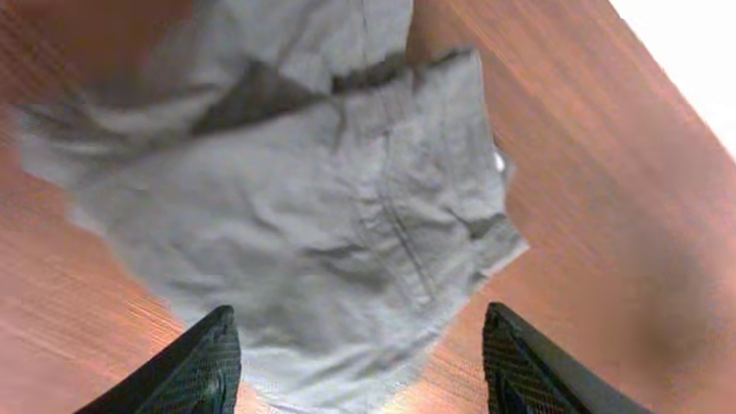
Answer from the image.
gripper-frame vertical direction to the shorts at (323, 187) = down
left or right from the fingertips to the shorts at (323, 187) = left
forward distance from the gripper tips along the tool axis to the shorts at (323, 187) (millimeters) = 165
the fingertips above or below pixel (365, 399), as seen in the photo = above
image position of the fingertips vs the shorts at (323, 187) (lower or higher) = lower
